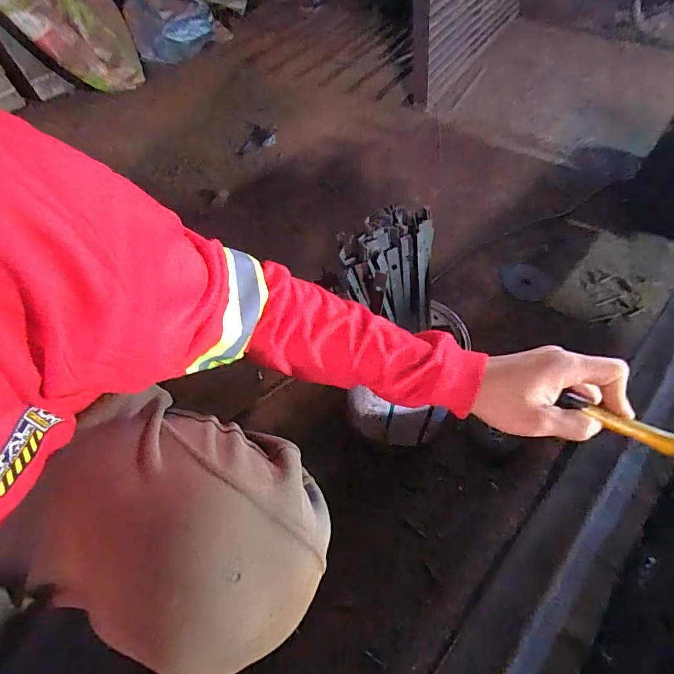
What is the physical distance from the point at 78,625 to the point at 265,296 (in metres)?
0.502

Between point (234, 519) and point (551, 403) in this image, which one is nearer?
point (234, 519)

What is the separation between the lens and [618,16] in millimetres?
1750

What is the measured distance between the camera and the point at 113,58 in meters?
1.299

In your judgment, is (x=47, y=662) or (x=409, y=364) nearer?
(x=409, y=364)

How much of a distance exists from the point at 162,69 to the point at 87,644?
1642mm

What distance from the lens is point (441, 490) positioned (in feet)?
2.121

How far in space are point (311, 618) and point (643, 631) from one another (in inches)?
15.27

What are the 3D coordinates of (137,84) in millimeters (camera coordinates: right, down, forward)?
(-631, -798, 1323)

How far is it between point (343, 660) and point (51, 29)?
1632 mm

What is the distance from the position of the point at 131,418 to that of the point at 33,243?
0.169 meters

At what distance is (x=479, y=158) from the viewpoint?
1.168 m

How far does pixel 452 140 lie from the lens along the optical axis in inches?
47.77

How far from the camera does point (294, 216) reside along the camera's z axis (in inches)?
38.69

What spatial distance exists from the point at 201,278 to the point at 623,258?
1.006 meters

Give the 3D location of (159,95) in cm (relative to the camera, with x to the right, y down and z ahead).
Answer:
(-59.7, -81.1, 140.7)

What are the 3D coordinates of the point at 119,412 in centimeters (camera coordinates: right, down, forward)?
(-16.4, 5.7, 31.5)

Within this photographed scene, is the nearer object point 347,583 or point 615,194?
point 347,583

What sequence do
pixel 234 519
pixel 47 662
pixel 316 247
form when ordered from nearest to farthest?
pixel 234 519, pixel 47 662, pixel 316 247

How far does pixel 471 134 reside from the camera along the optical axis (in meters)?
1.271

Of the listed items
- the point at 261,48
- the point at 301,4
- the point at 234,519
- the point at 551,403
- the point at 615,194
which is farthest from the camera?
the point at 301,4

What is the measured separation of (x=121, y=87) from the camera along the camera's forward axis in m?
1.324

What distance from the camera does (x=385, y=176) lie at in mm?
1134
